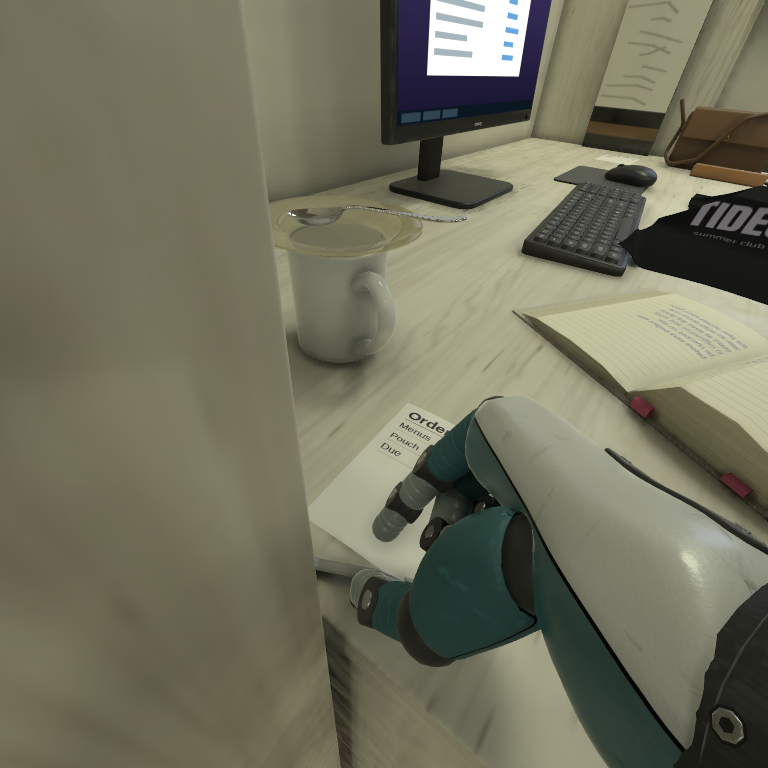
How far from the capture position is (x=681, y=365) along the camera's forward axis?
349mm

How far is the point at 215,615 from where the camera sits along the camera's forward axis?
0.251 feet

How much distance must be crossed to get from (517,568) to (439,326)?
1.077ft

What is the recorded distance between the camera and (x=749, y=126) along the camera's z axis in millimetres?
1008

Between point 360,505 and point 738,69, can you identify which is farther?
point 738,69

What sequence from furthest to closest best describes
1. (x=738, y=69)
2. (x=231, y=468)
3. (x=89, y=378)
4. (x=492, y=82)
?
1. (x=738, y=69)
2. (x=492, y=82)
3. (x=231, y=468)
4. (x=89, y=378)

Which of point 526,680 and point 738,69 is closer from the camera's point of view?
point 526,680

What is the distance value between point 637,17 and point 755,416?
1468 mm

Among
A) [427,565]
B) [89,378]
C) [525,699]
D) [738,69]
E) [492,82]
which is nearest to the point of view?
[89,378]

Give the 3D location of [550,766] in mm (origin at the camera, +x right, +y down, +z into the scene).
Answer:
(64, 148, 153)

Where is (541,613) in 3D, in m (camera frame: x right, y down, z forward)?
(0.031, 0.045, 0.077)

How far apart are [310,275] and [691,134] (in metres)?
1.34

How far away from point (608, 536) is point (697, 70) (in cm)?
167.1

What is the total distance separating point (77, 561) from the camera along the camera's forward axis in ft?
0.15

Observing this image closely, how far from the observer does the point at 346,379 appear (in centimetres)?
32.6

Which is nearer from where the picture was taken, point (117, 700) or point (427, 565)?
point (117, 700)

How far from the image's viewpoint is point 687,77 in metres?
1.17

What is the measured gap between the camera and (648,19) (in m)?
1.12

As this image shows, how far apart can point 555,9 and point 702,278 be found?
4.058 feet

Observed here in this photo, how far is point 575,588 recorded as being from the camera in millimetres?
70

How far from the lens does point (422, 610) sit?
106 millimetres

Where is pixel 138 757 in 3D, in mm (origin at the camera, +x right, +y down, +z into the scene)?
(-47, 72, 76)

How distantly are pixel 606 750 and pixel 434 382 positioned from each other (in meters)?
0.27
